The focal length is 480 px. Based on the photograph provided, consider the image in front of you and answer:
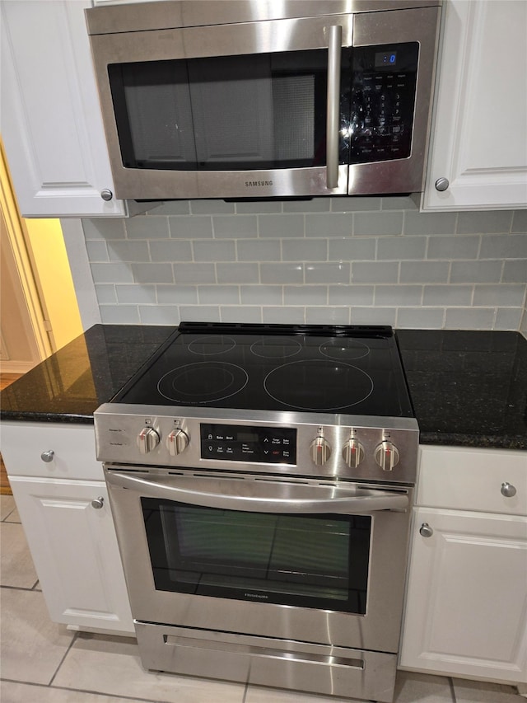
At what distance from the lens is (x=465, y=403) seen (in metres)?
1.23

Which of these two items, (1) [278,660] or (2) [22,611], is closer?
(1) [278,660]

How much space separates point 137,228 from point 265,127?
0.72 m

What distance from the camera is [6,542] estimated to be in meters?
2.14

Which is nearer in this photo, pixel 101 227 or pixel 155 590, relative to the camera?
pixel 155 590

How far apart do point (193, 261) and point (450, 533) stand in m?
1.19

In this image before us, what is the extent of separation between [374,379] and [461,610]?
674 mm

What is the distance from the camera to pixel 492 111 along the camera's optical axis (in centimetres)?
114

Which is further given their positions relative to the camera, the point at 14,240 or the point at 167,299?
the point at 14,240

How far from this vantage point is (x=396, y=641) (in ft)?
4.37

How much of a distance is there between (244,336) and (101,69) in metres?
0.90

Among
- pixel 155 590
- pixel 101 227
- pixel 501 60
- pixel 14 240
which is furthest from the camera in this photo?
pixel 14 240

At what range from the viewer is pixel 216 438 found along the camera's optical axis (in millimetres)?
1183

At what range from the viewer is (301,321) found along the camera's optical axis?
173 centimetres

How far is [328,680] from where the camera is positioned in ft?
4.68

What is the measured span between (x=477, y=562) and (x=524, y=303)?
2.78 ft

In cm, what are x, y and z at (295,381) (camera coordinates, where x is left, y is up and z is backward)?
(-9, -8, -137)

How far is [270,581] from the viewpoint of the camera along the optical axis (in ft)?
4.39

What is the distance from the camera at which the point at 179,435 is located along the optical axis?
1.18 metres

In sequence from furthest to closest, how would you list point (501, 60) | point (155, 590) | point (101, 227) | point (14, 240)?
1. point (14, 240)
2. point (101, 227)
3. point (155, 590)
4. point (501, 60)

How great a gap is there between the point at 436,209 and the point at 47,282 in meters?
3.04

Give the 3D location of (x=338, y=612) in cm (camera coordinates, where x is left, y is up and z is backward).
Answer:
(-21, -72, -132)

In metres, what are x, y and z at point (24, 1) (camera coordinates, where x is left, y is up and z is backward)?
(0.59, 0.86, -1.17)
